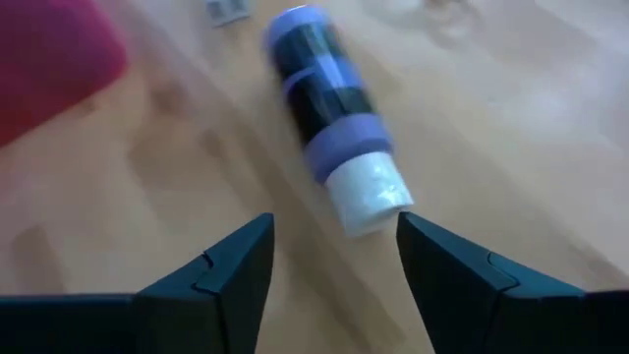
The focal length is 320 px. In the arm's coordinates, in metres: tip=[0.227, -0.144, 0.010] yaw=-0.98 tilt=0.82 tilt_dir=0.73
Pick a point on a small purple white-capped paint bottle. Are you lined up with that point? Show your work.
Small purple white-capped paint bottle: at (346, 139)
Spot straight below the gripper: (343, 229)
Offset right in the image ≈ 0.004 m
Offset up in the image ≈ 0.029 m
Image right, in the arm's axes = (cos(yaw), sin(yaw)) = (cos(-0.98), sin(-0.98)) = (0.557, -0.830)
Image up, in the arm's axes = (-sin(yaw), cos(yaw)) = (0.830, 0.557)
Move = offset right × image right + offset up × image up = 0.004 × (0.557, -0.830) + 0.029 × (0.830, 0.557) = (0.026, 0.013) m
Goal = tip + move = (0.227, -0.144) + (0.026, 0.013) = (0.253, -0.131) m
Distance to move = √(0.026² + 0.013²) = 0.029 m
Lined up (within 0.02 m)? 0.029 ≥ 0.02, so no
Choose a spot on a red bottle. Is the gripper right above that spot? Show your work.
Red bottle: at (62, 52)
Spot straight below the gripper: (343, 229)
Offset right in the image ≈ -0.130 m
Offset up in the image ≈ 0.087 m
Image right, in the arm's axes = (cos(yaw), sin(yaw)) = (cos(-0.98), sin(-0.98)) = (0.557, -0.830)
Image up, in the arm's axes = (-sin(yaw), cos(yaw)) = (0.830, 0.557)
Move = offset right × image right + offset up × image up = -0.130 × (0.557, -0.830) + 0.087 × (0.830, 0.557) = (0.000, 0.156) m
Goal = tip + move = (0.227, -0.144) + (0.000, 0.156) = (0.227, 0.012) m
Distance to move = √(0.000² + 0.156²) = 0.156 m
Lined up (within 0.02 m)? 0.156 ≥ 0.02, so no
